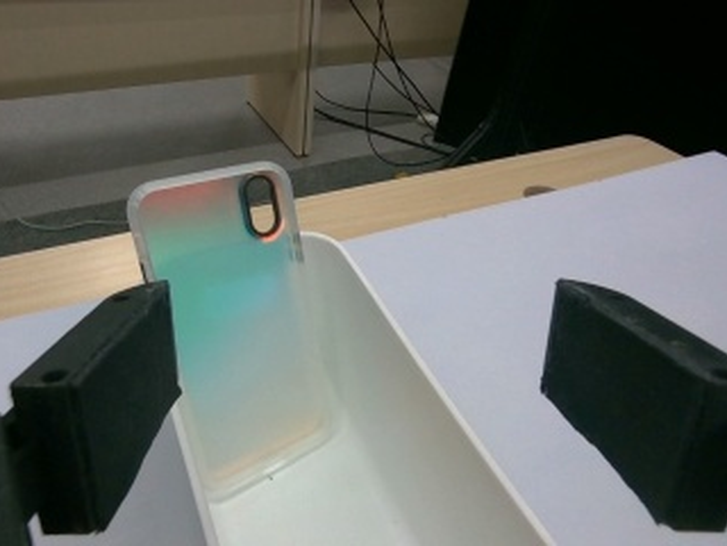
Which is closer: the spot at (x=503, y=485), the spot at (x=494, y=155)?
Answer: spot at (x=503, y=485)
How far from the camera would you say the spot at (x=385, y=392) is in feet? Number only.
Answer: 0.7
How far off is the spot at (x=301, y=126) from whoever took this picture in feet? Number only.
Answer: 5.8
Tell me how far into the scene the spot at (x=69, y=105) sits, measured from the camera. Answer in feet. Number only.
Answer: 6.5
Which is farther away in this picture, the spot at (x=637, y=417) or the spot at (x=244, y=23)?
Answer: spot at (x=244, y=23)
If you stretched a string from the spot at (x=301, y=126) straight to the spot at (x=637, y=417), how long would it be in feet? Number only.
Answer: 5.9
